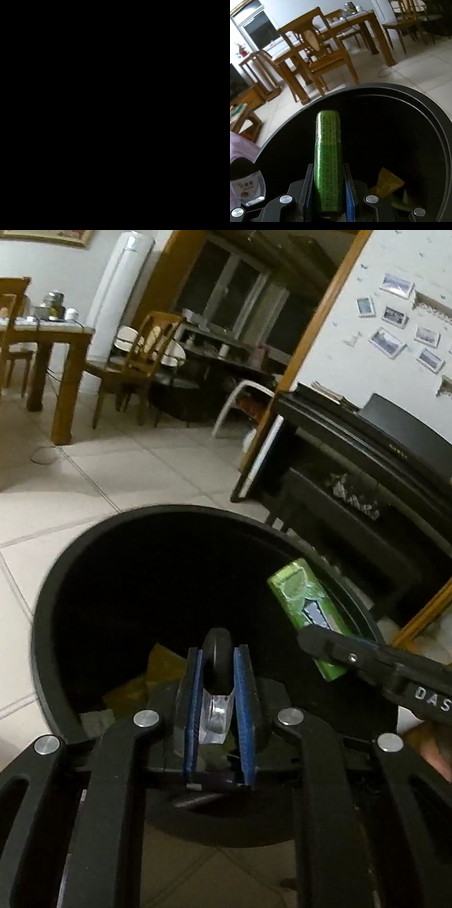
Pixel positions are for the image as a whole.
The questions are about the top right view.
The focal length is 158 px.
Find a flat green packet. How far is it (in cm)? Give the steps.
Location: (327, 158)
Edges: (314, 163), (343, 163)
Size in the image = 343 - 314 = 29 px
Physical size ≈ 1.9 cm
Distance from the camera = focal length · physical size / size in the image = 158 · 1.9 / 29 = 10.4 cm
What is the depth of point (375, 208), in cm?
6.9
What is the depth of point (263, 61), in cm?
330.1
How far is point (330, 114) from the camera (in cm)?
12.6
